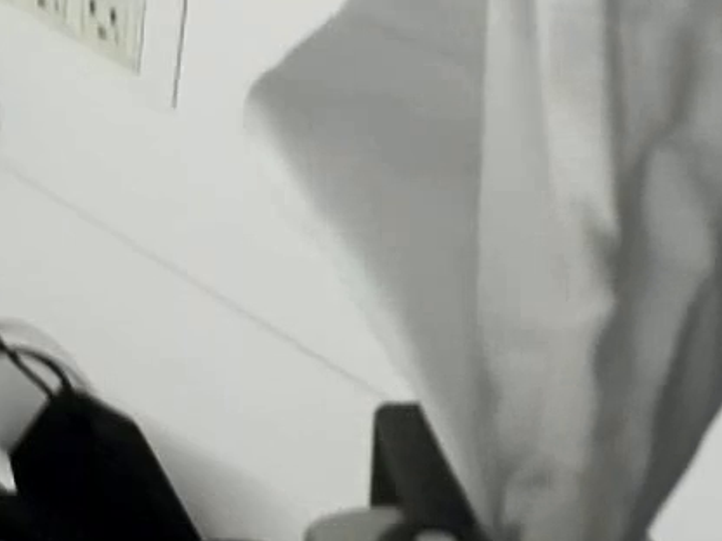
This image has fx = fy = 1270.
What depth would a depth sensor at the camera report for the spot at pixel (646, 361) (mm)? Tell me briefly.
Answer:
Estimated at 138 mm.
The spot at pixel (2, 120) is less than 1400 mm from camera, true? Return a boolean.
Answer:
true
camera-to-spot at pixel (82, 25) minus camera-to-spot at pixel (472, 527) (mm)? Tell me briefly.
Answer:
Roughly 507 mm farther from the camera.
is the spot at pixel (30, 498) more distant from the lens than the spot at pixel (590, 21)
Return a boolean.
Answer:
true
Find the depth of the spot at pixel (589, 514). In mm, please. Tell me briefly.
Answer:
130 mm.
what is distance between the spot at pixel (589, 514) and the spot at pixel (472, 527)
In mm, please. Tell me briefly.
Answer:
About 12 mm, straight-line.
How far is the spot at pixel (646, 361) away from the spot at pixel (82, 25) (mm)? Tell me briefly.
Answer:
Roughly 548 mm in a straight line.
